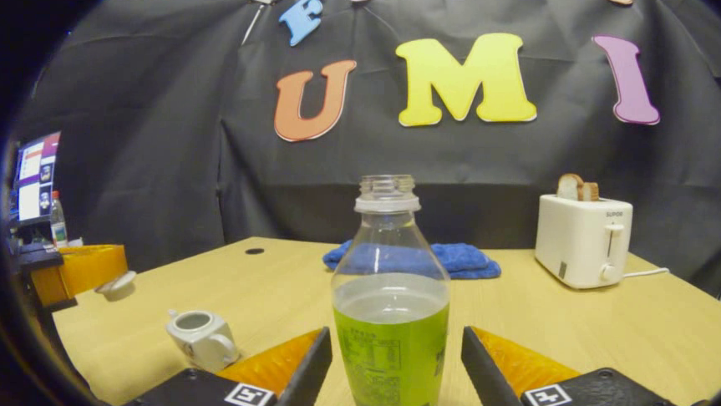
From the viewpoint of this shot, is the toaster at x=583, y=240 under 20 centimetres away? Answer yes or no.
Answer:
no
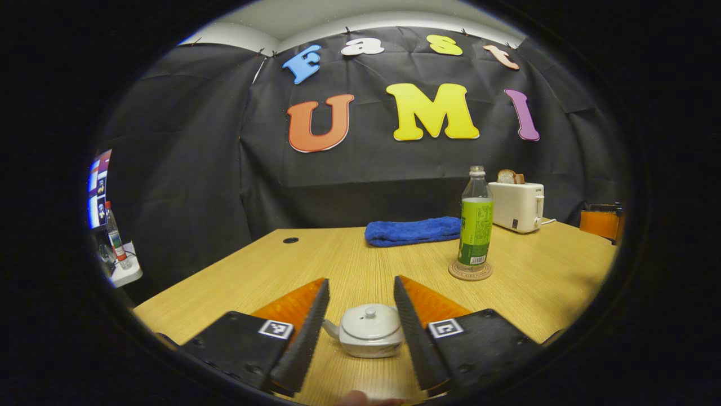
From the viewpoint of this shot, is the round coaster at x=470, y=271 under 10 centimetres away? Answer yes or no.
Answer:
no
